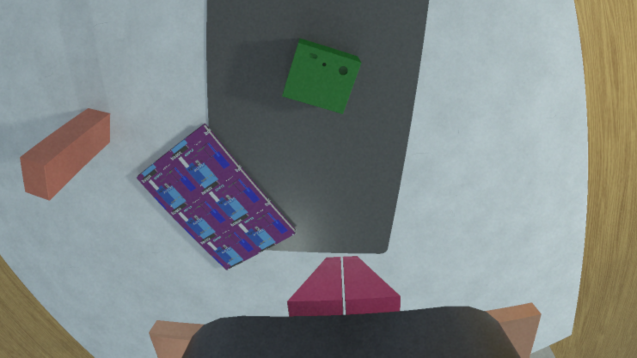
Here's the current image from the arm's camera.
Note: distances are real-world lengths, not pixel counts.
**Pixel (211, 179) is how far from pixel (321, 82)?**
around 209 mm

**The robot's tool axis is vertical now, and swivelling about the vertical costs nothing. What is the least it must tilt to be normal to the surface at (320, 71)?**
around 0 degrees

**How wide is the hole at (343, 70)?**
around 11 mm

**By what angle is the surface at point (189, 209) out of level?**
around 0 degrees

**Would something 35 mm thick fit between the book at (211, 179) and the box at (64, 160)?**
yes

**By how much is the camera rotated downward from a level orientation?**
around 61 degrees

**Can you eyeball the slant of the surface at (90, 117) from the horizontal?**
around 90 degrees

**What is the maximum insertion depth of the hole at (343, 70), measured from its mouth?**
around 5 mm

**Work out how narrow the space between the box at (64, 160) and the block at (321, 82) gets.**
around 252 mm

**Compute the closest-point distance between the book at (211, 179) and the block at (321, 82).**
around 114 mm

